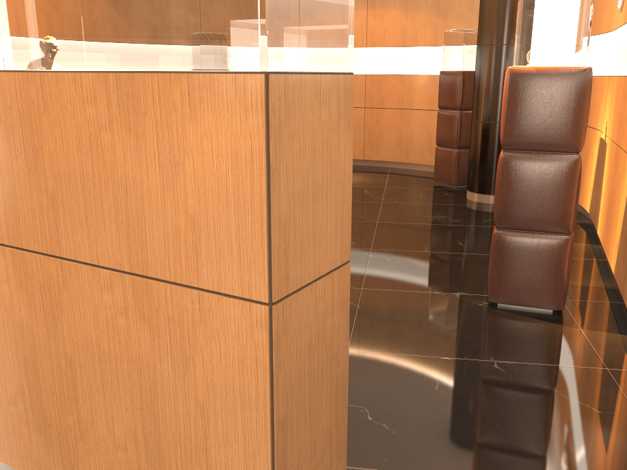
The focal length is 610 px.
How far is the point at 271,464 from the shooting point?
150cm

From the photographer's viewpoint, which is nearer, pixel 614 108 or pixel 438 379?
pixel 438 379

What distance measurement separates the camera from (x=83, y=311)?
5.71ft

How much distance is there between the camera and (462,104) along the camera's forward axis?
7.66 m

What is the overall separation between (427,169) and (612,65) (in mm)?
4155

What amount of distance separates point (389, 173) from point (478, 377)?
643 cm

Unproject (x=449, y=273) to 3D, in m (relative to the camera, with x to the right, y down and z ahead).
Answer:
(1.03, 0.29, 4.55)

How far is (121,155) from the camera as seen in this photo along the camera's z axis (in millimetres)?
1524

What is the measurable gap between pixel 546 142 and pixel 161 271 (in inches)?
107

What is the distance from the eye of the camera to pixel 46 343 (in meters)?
1.87

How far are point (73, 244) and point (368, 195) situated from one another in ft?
19.5

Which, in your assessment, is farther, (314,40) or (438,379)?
(438,379)

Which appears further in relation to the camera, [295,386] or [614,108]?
[614,108]

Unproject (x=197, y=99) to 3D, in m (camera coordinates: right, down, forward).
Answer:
(-0.26, -0.30, 1.36)

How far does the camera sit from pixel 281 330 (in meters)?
1.44

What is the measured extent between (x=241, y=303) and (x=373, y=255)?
11.9 feet

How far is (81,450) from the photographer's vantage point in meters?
1.90

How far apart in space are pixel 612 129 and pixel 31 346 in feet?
15.5

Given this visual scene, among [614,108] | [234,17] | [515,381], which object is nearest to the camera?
[234,17]

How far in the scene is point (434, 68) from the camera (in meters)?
8.95

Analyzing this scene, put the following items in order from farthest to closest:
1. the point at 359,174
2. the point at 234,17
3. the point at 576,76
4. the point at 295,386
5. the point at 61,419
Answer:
the point at 359,174, the point at 576,76, the point at 61,419, the point at 295,386, the point at 234,17

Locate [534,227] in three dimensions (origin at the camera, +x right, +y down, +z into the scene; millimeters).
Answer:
(1344, -44, 3670)

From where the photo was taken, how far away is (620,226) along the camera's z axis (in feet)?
13.5
